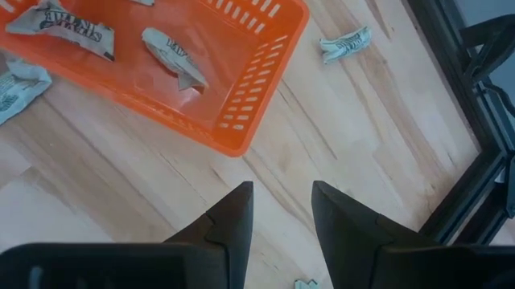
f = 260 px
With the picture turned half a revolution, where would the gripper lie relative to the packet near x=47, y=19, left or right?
left

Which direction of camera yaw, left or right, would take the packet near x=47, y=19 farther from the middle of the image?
right

